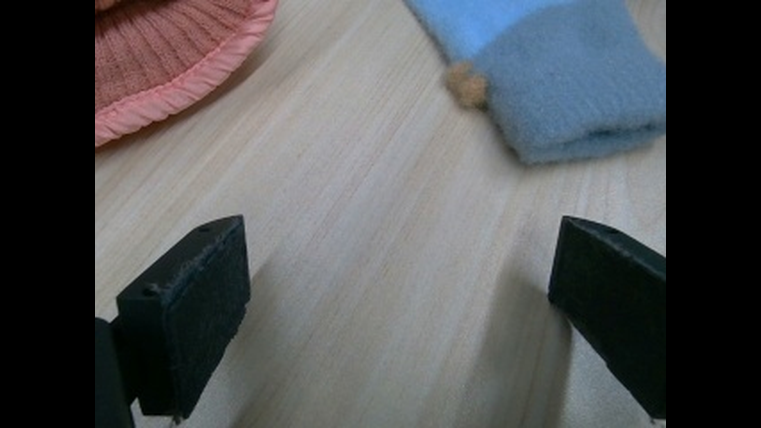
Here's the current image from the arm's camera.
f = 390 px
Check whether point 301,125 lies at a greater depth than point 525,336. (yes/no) yes
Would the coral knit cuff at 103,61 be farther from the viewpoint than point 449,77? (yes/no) no
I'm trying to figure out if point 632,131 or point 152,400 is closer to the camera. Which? point 152,400
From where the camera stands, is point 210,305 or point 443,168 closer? point 210,305
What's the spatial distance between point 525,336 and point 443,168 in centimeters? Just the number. 5
